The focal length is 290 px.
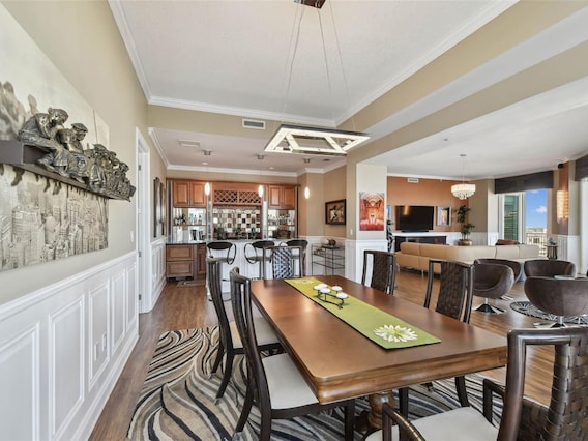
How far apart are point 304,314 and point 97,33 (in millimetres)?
2530

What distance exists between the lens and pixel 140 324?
4.00 metres

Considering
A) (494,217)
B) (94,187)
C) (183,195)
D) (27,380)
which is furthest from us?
(494,217)

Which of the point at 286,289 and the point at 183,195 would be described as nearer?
the point at 286,289

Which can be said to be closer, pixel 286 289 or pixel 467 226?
pixel 286 289

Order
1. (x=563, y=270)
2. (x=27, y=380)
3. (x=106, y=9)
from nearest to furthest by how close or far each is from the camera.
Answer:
1. (x=27, y=380)
2. (x=106, y=9)
3. (x=563, y=270)

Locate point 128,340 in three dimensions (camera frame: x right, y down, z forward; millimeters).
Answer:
(-1733, 1258, 3094)

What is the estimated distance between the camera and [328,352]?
1.36 meters

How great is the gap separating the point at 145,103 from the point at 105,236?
8.54 feet

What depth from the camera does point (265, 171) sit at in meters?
8.19

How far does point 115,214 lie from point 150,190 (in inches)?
83.6

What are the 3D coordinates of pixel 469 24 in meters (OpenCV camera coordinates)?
(1.59, -1.78, 2.59)

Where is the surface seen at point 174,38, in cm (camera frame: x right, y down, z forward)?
(-119, -182, 293)

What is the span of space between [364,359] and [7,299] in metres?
1.46

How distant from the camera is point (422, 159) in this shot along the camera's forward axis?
7.52 meters

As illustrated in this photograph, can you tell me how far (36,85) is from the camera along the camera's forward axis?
131cm

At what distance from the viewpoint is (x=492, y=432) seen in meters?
1.20

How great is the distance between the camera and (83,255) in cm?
190

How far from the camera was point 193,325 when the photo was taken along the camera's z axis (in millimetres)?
3936

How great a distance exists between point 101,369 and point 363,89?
4.14m

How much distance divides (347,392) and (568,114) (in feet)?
18.7

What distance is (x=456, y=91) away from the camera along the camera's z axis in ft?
10.2

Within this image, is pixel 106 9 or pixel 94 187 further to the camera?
pixel 106 9
